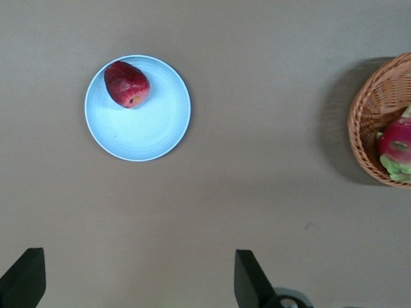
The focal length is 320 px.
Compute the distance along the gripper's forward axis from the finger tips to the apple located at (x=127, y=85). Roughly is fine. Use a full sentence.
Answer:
Depth-wise, along the approach, the apple located at (x=127, y=85) lies in front of the fingers by 39cm.
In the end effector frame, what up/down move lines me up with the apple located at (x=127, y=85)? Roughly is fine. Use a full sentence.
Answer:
The up/down move of the end effector in its own frame that lines it up with the apple located at (x=127, y=85) is 13cm up.
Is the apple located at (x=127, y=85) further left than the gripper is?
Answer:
yes
